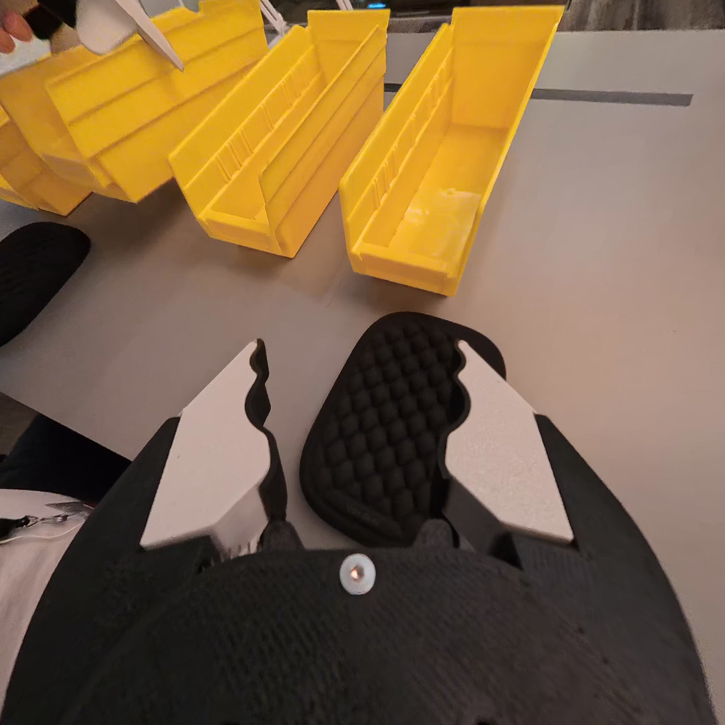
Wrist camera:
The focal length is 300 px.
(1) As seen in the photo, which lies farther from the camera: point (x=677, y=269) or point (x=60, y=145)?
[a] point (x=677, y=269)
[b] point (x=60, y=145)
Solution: b
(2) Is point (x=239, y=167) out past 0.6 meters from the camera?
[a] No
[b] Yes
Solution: a
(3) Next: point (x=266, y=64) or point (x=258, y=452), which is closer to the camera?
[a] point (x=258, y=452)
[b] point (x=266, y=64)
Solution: a
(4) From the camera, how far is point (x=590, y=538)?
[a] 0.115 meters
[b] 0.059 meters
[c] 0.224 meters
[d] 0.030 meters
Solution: b
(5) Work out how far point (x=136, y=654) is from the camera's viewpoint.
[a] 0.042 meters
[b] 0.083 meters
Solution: a
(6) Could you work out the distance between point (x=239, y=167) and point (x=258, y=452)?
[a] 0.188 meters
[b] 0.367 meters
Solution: b
